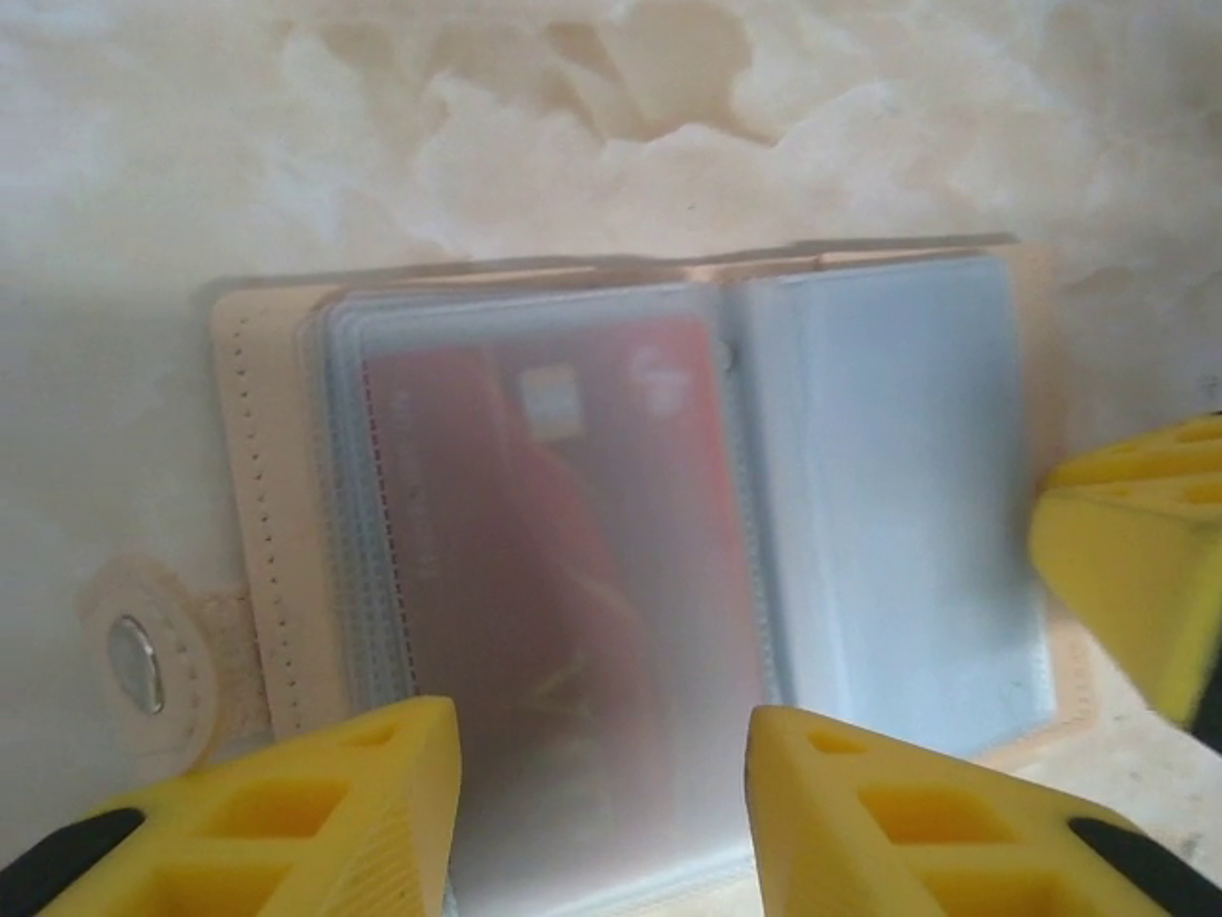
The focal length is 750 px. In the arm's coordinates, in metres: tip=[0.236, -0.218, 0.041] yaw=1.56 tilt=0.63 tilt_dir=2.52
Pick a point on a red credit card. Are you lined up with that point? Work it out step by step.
Red credit card: pixel (554, 554)
Where the gripper would land, going straight down: (549, 696)
Error right in the image ≈ 0.001 m
Error up in the image ≈ 0.022 m
Image right, in the arm's axes = (cos(yaw), sin(yaw)) = (cos(1.56), sin(1.56)) = (0.011, 1.000)
Image up, in the arm's axes = (-sin(yaw), cos(yaw)) = (-1.000, 0.011)
Move = error right × image right + error up × image up = 0.001 × (0.011, 1.000) + 0.022 × (-1.000, 0.011) = (-0.022, 0.001) m
Goal = tip + move = (0.236, -0.218) + (-0.022, 0.001) = (0.214, -0.217) m
Length of the move = √((-0.022)² + 0.001²) = 0.022 m
Lined up (within 0.02 m)? 0.022 ≥ 0.02, so no
